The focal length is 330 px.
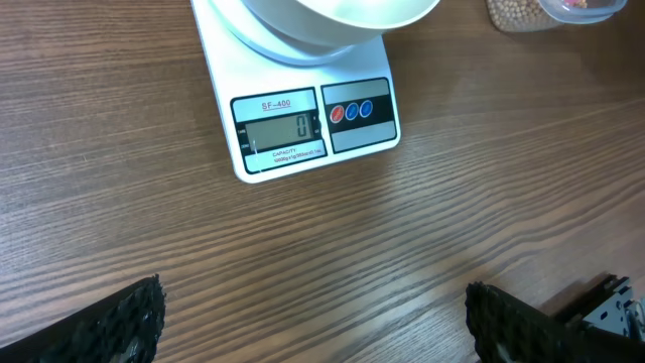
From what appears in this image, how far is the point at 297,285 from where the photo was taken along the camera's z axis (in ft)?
0.860

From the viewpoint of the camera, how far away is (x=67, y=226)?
0.202 metres

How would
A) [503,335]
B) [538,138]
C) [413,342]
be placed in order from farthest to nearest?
1. [538,138]
2. [413,342]
3. [503,335]

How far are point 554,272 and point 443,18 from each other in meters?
0.331

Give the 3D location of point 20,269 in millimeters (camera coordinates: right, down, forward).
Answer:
(-179, 52, 191)

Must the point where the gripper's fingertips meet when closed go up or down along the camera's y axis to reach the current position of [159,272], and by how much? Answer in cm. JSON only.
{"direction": "down", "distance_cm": 2.8}

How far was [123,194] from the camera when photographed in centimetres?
21.6

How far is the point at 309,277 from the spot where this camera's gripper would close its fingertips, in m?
0.177

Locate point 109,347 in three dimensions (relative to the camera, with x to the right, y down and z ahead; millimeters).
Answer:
(-49, 37, 73)

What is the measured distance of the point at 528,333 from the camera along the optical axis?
2.83 inches

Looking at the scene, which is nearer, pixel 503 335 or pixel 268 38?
pixel 503 335

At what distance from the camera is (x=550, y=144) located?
413mm

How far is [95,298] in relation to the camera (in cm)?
20.6

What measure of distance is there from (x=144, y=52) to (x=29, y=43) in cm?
6.3

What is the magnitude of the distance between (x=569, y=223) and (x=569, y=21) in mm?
244

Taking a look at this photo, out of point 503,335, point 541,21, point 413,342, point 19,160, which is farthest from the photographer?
point 541,21

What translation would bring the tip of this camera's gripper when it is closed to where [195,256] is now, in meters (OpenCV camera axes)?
(-0.090, 0.019, 0.136)

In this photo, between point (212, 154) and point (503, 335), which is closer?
point (503, 335)

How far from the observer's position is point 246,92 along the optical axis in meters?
0.232

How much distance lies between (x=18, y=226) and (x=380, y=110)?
0.264m

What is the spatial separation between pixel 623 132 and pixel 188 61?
60.8cm

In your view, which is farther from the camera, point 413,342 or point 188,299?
point 413,342

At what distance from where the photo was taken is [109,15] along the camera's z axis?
219mm

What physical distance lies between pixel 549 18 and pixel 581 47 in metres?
0.173

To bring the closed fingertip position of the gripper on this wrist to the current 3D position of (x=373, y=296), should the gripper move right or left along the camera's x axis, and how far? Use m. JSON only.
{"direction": "right", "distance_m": 0.046}

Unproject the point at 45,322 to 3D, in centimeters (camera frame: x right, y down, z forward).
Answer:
(-16.7, 8.4, 19.5)

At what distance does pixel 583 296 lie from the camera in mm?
421
